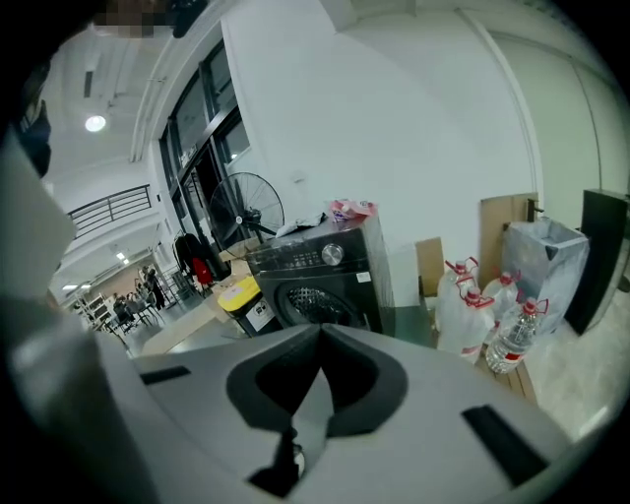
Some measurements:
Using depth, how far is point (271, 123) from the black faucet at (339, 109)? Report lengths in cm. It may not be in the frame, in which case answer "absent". absent
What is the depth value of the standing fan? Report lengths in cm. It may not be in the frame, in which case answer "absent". 122.0
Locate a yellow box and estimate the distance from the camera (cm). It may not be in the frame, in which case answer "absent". (241, 295), 100.2 centimeters
